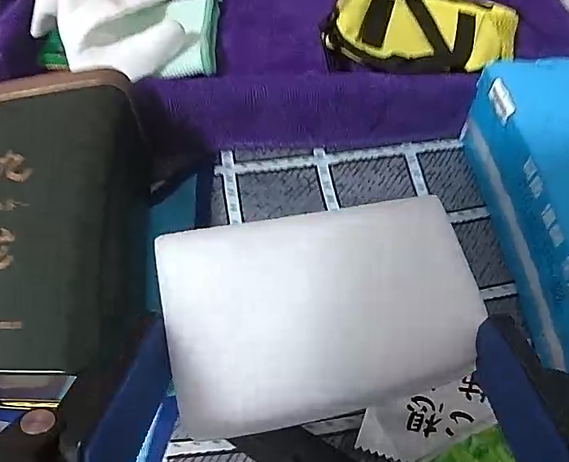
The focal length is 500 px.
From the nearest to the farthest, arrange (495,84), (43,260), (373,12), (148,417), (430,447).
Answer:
(148,417) → (43,260) → (430,447) → (495,84) → (373,12)

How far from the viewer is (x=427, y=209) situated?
133mm

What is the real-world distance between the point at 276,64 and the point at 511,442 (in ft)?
0.721

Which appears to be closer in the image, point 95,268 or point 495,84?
point 95,268

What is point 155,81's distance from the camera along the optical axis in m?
0.203

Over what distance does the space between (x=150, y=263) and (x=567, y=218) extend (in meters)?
0.164

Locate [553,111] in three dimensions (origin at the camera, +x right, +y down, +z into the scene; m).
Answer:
(0.105, -0.045, 0.171)

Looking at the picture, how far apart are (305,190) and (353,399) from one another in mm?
125

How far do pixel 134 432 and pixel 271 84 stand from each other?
0.153m

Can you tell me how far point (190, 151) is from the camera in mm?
227

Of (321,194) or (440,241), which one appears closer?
(440,241)

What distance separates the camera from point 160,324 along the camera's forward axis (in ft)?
0.371

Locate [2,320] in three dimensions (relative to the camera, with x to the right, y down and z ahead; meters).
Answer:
(-0.084, 0.028, 0.131)

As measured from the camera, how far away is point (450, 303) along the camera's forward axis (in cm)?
12.0

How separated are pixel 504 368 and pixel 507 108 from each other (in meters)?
0.120

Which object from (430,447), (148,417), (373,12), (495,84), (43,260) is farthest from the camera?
(373,12)

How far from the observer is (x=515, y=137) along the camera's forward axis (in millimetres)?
175

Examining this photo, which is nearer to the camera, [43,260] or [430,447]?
[43,260]

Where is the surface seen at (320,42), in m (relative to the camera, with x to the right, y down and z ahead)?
(0.019, -0.105, 0.265)

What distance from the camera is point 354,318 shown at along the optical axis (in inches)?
4.61

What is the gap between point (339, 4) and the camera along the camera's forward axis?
0.246 m

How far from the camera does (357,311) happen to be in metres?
0.118

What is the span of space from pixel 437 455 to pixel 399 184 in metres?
0.124
